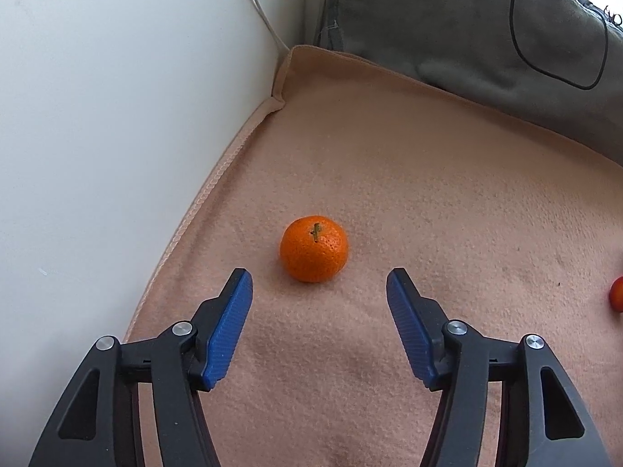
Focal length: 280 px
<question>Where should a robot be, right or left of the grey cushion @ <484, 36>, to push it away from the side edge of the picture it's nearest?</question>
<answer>Right.</answer>
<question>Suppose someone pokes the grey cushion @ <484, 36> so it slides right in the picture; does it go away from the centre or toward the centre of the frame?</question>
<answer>Away from the centre.</answer>
